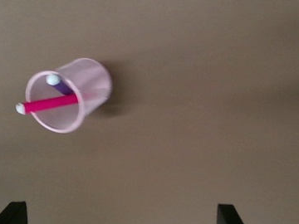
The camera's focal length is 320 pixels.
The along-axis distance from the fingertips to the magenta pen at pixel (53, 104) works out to twenty-nine centimetres.
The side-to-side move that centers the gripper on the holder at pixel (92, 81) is six centimetres left.
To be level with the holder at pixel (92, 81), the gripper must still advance thirty-one centimetres.
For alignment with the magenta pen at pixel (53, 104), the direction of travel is left.
